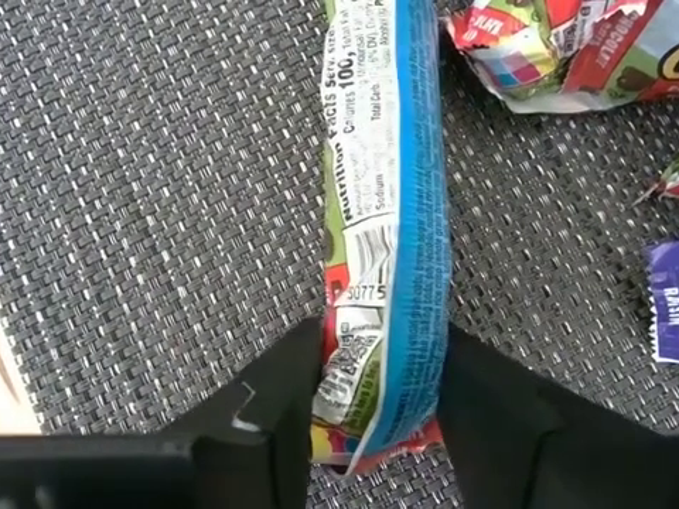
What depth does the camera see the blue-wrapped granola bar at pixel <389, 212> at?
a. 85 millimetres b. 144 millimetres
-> a
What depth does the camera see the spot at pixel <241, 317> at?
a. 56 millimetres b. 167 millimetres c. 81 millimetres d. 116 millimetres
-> d
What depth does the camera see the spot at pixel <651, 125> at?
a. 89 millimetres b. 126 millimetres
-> b
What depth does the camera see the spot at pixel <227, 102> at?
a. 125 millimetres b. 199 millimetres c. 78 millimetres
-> a
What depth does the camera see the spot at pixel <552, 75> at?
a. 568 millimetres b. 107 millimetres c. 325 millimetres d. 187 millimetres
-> b
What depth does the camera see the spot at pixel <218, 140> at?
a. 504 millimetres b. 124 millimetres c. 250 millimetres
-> b
